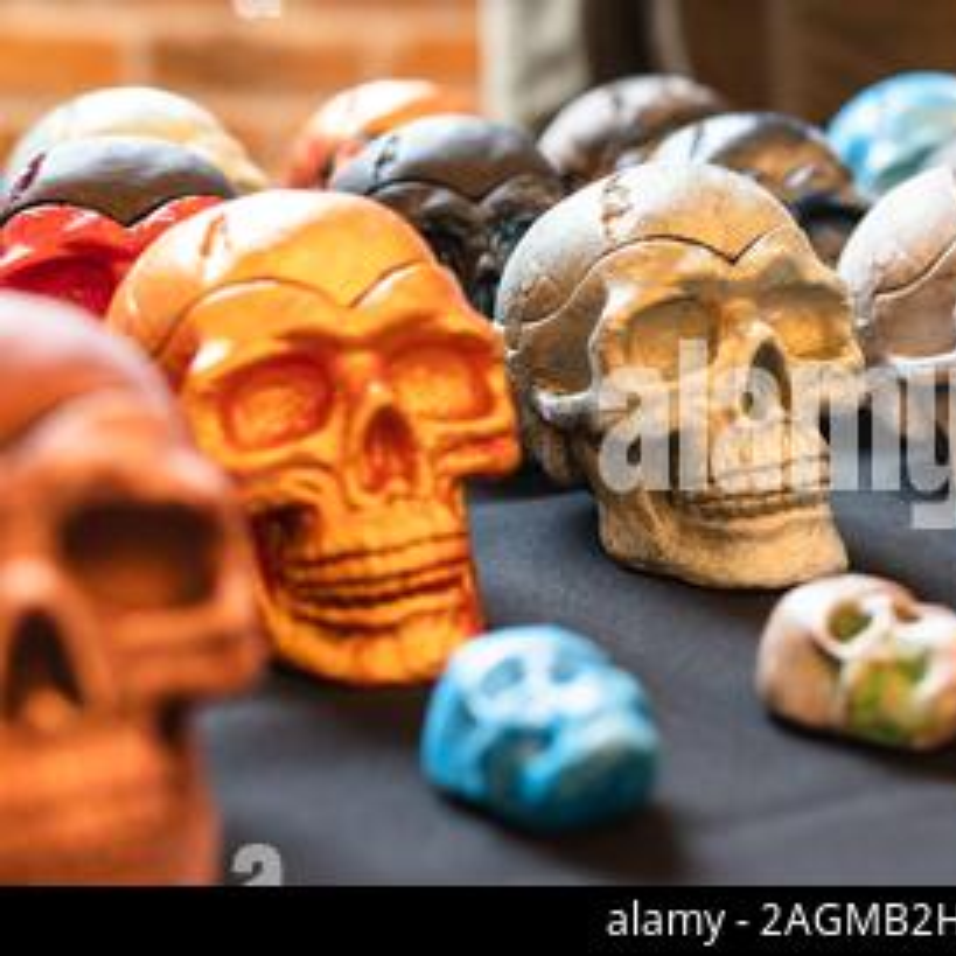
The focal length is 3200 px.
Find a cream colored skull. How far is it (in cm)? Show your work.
Position in the image: (684, 369)
Edge pixels: (611, 176), (772, 586)
Apparent span = √((772 - 611)² + (586 - 176)²) = 440 px
Physical span ≈ 13.6 cm
Distance = focal length · physical span / apparent span = 3200 · 13.6 / 440 = 98.9 cm
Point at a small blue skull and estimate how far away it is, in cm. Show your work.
Position in the image: (541, 730)
Edge pixels: (432, 698), (656, 765)
Apparent span = √((656 - 432)² + (765 - 698)²) = 234 px
Physical span ≈ 5.9 cm
Distance = focal length · physical span / apparent span = 3200 · 5.9 / 234 = 80.7 cm
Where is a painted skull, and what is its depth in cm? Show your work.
Position in the image: (334, 418)
Edge pixels: (250, 197), (428, 677)
Apparent span = √((428 - 250)² + (677 - 197)²) = 512 px
Physical span ≈ 14.3 cm
Distance = focal length · physical span / apparent span = 3200 · 14.3 / 512 = 89.4 cm
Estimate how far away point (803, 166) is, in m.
1.180
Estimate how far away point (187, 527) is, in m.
0.764
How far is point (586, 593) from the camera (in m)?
0.983
